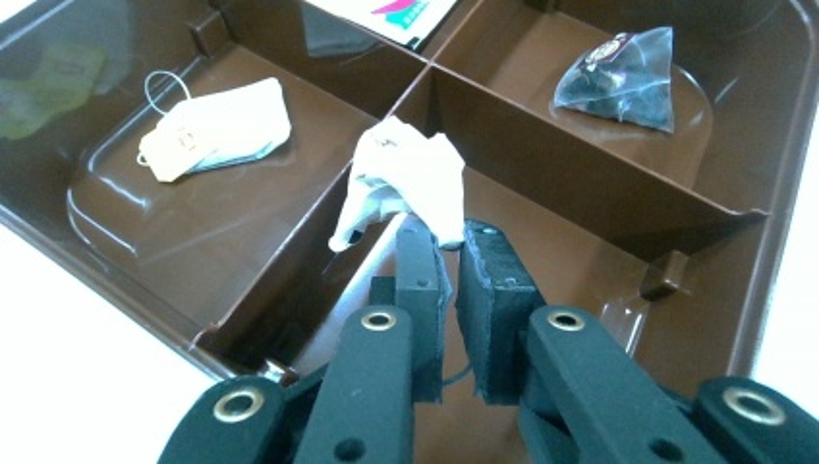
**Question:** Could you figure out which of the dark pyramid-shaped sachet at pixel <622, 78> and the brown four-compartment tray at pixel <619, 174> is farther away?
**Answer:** dark pyramid-shaped sachet

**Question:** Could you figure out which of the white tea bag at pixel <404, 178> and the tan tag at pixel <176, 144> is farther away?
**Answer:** tan tag

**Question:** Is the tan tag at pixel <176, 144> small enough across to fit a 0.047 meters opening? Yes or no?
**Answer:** yes

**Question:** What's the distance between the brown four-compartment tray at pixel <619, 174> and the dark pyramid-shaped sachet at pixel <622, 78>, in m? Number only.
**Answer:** 0.073

